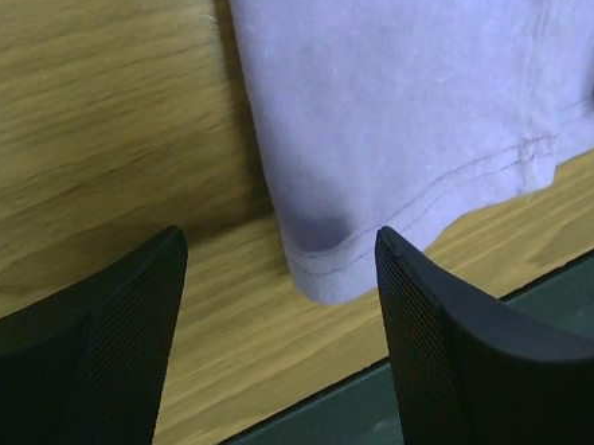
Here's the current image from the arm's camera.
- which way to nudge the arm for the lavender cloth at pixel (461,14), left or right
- right
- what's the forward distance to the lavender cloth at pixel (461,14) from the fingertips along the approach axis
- approximately 5.4 centimeters
